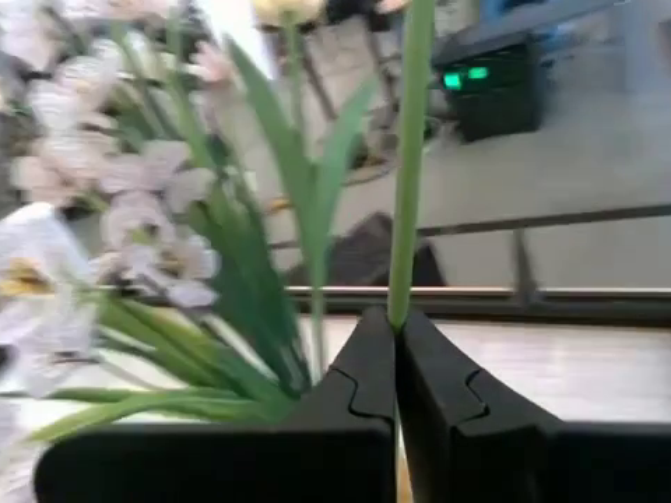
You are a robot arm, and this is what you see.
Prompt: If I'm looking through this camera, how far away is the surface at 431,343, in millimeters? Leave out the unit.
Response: 83

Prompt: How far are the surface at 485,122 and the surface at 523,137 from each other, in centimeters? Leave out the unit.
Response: 24.7

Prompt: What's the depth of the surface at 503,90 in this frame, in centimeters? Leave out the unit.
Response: 250.8

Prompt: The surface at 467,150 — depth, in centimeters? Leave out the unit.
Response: 270.3

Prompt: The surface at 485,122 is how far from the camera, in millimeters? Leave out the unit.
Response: 2652

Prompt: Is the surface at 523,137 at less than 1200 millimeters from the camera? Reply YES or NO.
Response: NO.

